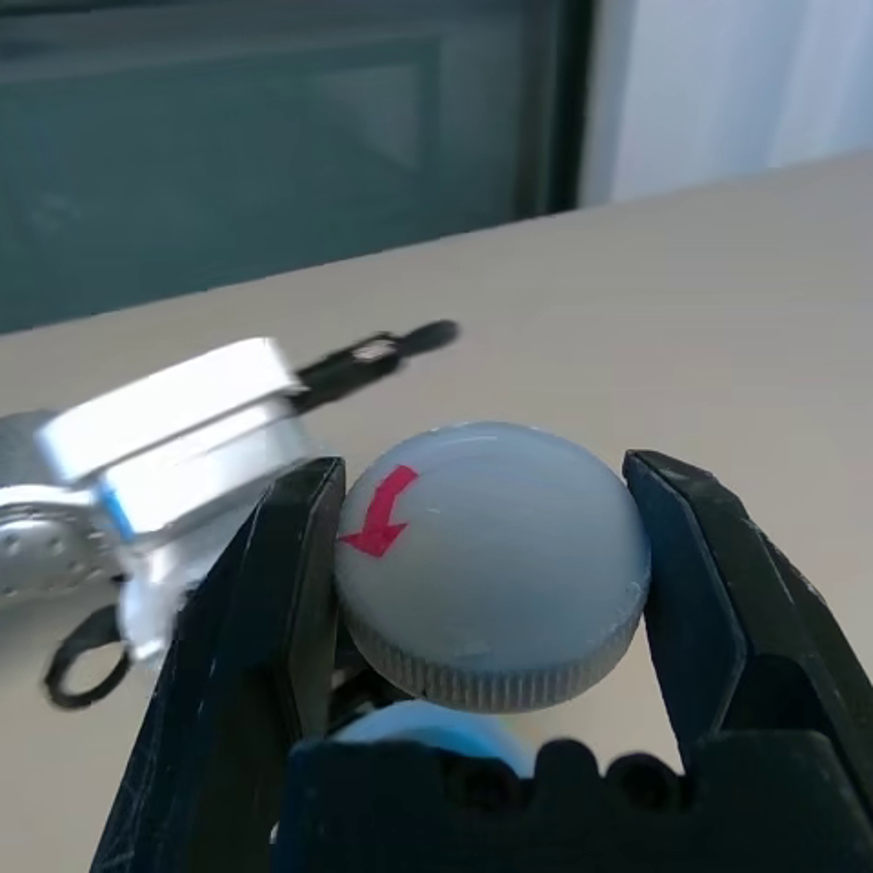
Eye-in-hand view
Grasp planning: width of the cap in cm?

5 cm wide.

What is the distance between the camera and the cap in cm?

Looks like 11 cm.

